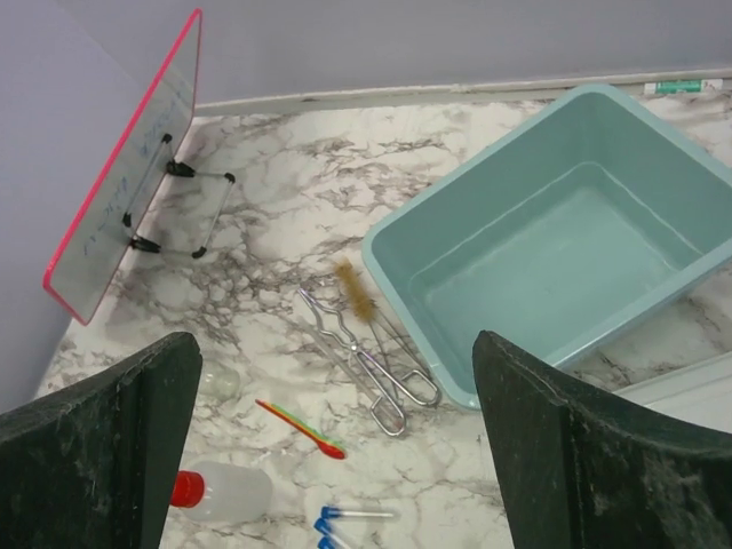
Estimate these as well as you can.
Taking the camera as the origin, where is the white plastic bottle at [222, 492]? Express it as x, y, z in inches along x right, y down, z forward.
(-5.2, 8.7, 20.1)

